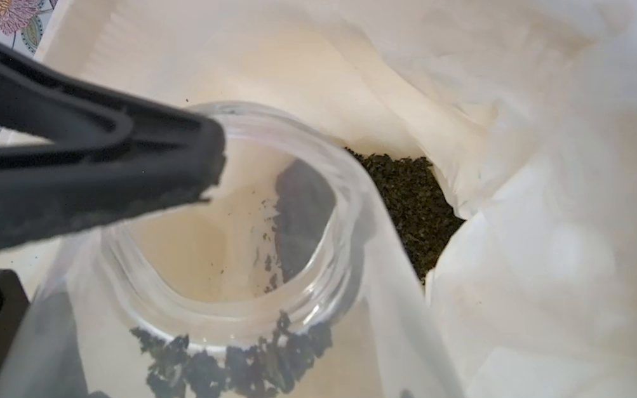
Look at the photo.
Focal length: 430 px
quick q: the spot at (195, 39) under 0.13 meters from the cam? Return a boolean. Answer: False
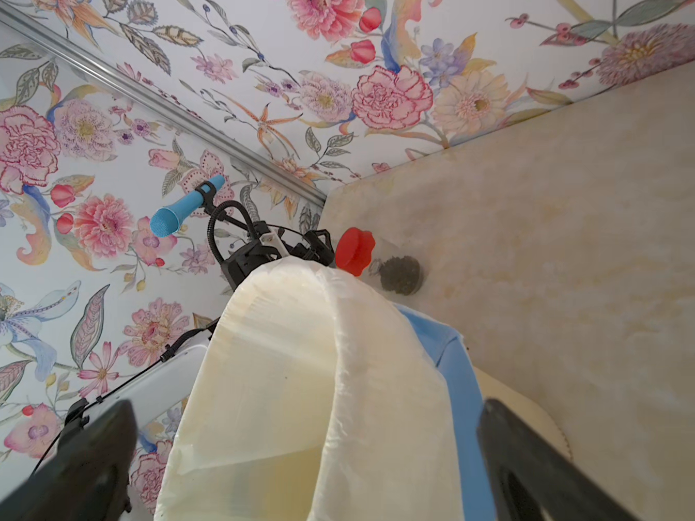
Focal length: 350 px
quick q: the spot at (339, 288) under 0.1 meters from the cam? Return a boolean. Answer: False
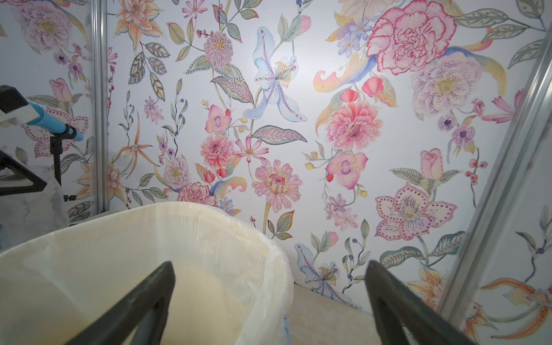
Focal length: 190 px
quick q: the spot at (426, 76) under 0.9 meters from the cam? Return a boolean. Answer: True
